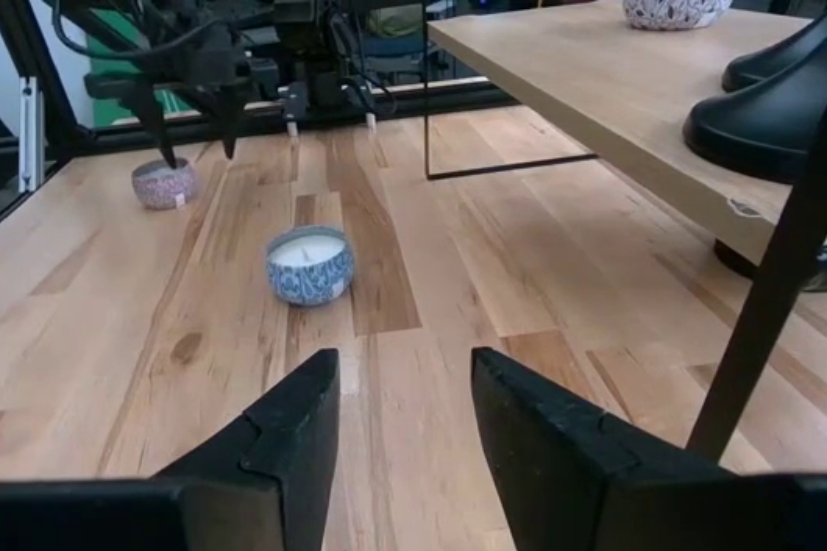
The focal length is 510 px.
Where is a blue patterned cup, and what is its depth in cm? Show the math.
Pixel: (309, 255)
Endpoints: (267, 266), (353, 266)
Apparent size = 353 - 267 = 86 px
Real size ≈ 5.9 cm
Depth = focal length · real size / apparent size = 510 · 5.9 / 86 = 35.0 cm
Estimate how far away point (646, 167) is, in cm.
16.0
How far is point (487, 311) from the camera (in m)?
0.336
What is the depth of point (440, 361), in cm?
30.2
